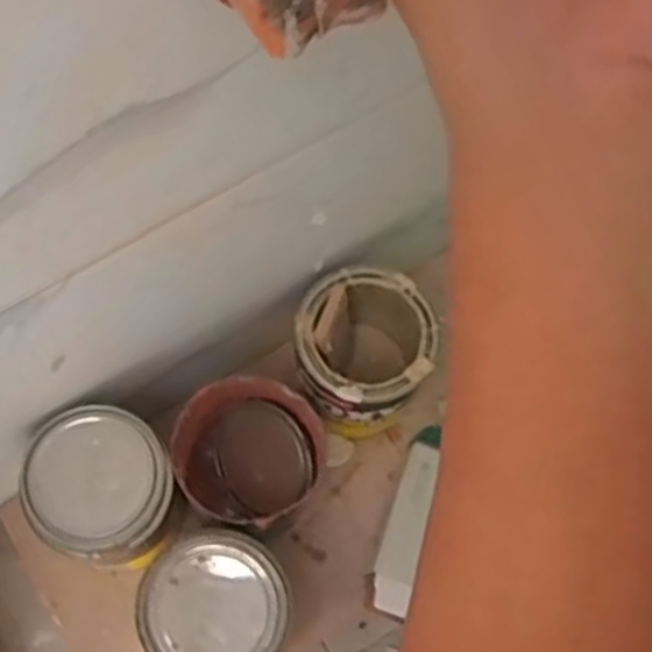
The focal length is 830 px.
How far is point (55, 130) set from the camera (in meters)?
0.343

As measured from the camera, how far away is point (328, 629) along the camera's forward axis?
2.173 feet

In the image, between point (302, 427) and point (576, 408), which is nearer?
point (576, 408)

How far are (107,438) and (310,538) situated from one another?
0.206 meters

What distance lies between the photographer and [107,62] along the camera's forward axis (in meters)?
0.331

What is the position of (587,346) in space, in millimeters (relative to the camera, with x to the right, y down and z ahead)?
(76, 6, 252)

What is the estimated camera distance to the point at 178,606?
1.761ft

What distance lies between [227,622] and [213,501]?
160 millimetres

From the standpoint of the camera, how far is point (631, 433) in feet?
0.854

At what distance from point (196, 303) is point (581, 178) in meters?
0.433

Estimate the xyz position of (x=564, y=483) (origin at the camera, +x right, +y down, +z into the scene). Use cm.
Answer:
(7.2, 4.9, 25.8)

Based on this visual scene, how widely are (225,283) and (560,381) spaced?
424 millimetres

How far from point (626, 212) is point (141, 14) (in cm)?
19.0

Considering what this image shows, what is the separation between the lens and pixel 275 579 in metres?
0.549

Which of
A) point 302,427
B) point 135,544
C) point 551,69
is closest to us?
point 551,69

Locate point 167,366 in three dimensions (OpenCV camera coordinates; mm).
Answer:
(-125, 32, 643)

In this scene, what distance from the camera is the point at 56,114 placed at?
33.6 centimetres

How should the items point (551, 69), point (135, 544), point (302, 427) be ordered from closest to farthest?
1. point (551, 69)
2. point (135, 544)
3. point (302, 427)

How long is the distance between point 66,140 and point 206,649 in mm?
344

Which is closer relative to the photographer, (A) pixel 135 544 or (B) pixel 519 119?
(B) pixel 519 119

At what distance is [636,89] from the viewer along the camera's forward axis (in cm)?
24.8

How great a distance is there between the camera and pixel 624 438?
25.9cm

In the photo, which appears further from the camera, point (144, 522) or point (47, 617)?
point (47, 617)
